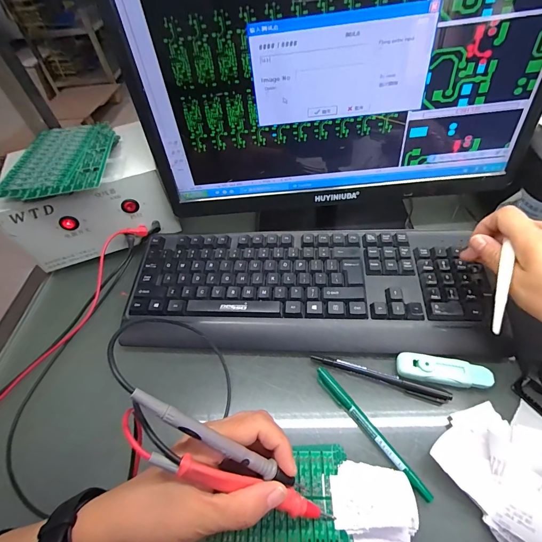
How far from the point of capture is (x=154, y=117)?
35.6cm

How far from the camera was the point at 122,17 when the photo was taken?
297mm

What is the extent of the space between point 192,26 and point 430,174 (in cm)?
31.3

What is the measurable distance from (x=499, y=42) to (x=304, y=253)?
11.18 inches

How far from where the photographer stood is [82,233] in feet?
1.471

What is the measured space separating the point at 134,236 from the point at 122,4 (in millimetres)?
273

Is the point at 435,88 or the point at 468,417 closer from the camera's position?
the point at 468,417

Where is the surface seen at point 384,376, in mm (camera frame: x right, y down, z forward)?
(117, 109, 326)

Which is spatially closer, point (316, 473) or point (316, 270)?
point (316, 473)

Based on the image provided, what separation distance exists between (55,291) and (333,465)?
1.455 feet

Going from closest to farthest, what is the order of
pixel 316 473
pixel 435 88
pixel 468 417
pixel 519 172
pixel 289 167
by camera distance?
pixel 316 473, pixel 468 417, pixel 435 88, pixel 519 172, pixel 289 167

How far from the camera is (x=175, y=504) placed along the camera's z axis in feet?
0.660

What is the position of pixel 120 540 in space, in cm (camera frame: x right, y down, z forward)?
(-9.5, 17.0, 20.0)

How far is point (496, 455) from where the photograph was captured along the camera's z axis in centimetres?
27.1

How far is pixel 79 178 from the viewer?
38.5cm

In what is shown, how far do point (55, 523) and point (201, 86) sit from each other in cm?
38.7

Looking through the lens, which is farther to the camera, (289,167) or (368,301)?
(289,167)

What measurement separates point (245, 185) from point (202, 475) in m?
0.321

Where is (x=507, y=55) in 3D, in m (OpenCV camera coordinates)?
(0.232, -0.212, 0.311)

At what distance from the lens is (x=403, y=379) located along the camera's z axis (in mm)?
324

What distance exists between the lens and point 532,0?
28.3 cm

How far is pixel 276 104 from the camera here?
1.132 feet

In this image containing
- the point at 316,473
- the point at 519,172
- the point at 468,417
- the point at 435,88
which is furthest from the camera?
the point at 519,172
